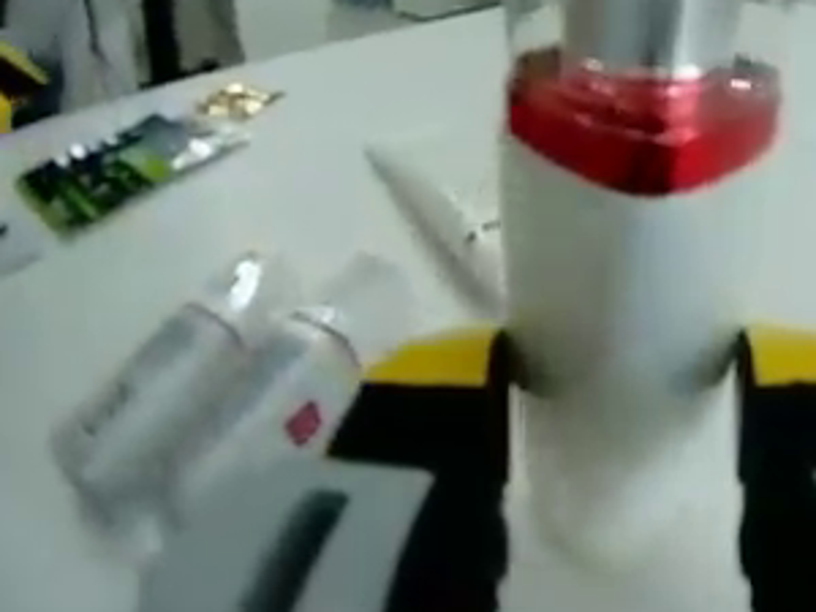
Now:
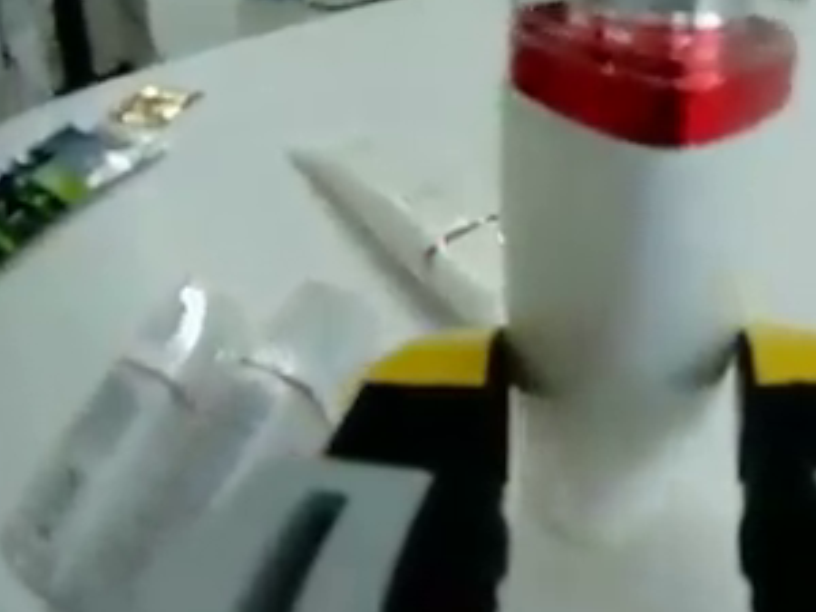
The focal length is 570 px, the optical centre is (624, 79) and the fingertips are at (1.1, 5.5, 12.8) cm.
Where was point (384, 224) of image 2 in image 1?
[434, 211]
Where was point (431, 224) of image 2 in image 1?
[472, 214]
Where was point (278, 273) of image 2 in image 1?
[338, 244]
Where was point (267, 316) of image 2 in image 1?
[322, 279]
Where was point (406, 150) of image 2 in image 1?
[470, 148]
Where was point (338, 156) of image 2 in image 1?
[406, 151]
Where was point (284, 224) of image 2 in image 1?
[349, 205]
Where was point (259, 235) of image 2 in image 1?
[325, 214]
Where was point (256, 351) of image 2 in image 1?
[306, 307]
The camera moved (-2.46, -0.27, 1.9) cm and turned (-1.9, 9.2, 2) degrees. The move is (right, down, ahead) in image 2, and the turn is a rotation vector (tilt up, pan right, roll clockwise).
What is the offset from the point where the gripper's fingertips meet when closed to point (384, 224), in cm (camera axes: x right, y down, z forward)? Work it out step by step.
Same point in image 1: (434, 211)
Lens distortion: too large to triangulate
Estimated depth ≈ 20.5 cm
Right of the camera ≈ -9.4 cm
Down from the camera ≈ 5.7 cm
From the fingertips = (right, down, depth) - fingertips = (-9.4, 5.7, 20.5) - (1.1, 5.5, 12.8) = (-10.5, 0.2, 7.7) cm
Would the fingertips close on that exact spot? no
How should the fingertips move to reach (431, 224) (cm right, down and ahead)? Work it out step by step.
Same point in image 1: (472, 214)
Lens distortion: too large to triangulate
Estimated depth ≈ 19.9 cm
Right of the camera ≈ -7.2 cm
Down from the camera ≈ 5.4 cm
From the fingertips = (right, down, depth) - fingertips = (-7.2, 5.4, 19.9) - (1.1, 5.5, 12.8) = (-8.3, -0.1, 7.1) cm
Would the fingertips close on that exact spot? no
